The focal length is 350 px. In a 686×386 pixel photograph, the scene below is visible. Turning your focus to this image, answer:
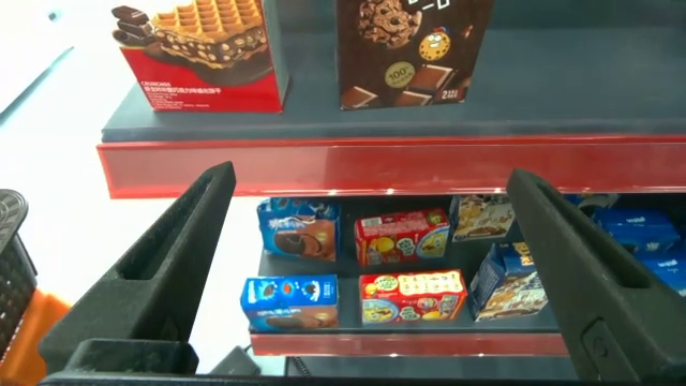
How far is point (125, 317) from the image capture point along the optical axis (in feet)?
0.226

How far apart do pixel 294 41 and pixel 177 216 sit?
0.244m

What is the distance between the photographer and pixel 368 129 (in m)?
0.225

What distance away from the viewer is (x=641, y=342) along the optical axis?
6.8cm

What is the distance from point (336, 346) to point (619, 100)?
1.427ft

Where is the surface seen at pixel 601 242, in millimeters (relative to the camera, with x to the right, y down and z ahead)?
(66, 12, 89)

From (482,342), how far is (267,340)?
30.7 cm

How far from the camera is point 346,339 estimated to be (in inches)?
19.65

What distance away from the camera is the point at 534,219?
10.9 cm

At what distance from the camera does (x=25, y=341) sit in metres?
0.266

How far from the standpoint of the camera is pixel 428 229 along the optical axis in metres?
0.516

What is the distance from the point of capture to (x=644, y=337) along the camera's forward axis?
0.067 meters

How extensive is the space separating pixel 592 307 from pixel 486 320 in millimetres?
468

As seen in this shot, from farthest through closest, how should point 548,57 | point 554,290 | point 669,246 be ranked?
point 669,246 > point 548,57 > point 554,290

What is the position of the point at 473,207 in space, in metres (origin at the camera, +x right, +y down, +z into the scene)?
(0.195, 0.015, 0.522)

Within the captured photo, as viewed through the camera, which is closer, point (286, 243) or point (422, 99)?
point (422, 99)

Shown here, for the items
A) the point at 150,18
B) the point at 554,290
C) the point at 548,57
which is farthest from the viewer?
the point at 548,57

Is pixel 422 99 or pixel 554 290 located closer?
pixel 554 290

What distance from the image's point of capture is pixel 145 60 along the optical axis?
21.2 cm

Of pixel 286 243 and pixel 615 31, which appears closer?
pixel 615 31

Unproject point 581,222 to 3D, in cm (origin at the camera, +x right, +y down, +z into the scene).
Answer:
(6.6, 0.7, 9.5)

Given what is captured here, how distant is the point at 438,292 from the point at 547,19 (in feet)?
1.055

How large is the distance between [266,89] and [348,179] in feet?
0.261
